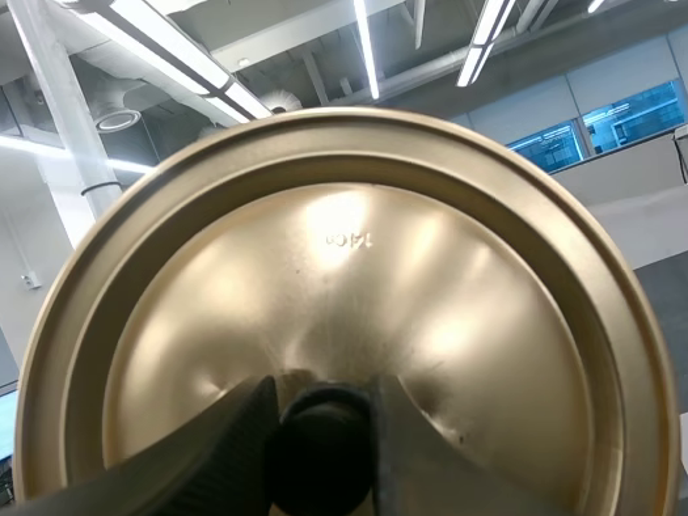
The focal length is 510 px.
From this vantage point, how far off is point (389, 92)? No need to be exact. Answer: 17 ft
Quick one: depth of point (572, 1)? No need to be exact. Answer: 16 ft
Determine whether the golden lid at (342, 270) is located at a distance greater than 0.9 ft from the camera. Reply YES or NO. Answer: NO
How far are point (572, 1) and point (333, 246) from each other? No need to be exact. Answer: 19 ft
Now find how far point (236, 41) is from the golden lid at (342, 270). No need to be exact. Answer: 13 ft
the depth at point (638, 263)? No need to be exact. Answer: 2 ft
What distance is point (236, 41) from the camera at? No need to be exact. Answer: 13 ft
